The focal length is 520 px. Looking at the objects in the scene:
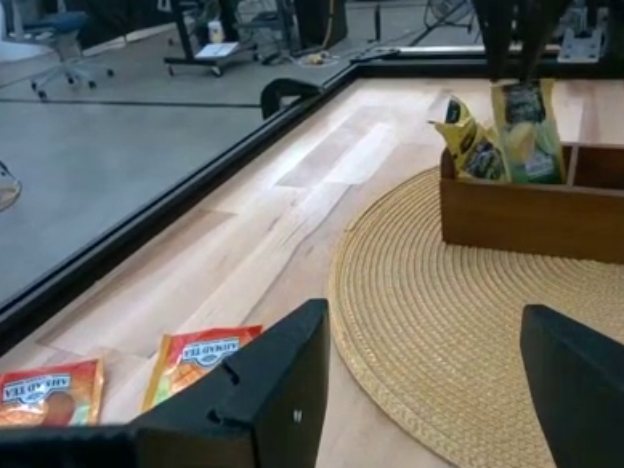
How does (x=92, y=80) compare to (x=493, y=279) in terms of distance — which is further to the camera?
(x=92, y=80)

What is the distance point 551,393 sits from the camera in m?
0.09

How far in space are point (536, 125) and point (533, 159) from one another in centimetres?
2.2

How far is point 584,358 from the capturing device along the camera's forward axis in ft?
0.25

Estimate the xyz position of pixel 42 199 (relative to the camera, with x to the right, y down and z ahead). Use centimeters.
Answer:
(-129.1, -16.8, 271.3)

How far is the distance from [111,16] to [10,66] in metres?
1.40

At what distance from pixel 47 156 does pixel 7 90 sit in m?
1.99

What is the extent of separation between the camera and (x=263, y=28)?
416.4cm

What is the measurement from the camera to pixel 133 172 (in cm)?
281.0

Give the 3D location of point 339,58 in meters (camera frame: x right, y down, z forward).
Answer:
(0.211, -1.297, 3.842)

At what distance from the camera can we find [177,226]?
1.445 ft

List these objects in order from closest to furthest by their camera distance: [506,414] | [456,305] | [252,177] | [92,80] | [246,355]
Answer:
1. [246,355]
2. [506,414]
3. [456,305]
4. [252,177]
5. [92,80]

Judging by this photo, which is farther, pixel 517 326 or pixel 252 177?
pixel 252 177

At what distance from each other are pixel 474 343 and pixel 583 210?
0.11 m

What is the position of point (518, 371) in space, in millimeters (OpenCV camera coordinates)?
(103, 68, 247)

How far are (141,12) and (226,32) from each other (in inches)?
36.28

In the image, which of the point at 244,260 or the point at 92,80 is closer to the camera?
the point at 244,260

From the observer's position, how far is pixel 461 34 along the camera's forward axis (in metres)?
3.68

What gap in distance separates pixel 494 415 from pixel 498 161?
0.578 ft

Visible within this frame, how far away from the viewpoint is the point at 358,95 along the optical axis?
658 millimetres

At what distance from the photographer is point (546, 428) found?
3.51 inches

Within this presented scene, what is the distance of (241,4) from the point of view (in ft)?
14.19

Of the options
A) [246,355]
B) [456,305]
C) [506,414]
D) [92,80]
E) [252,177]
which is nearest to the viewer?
[246,355]
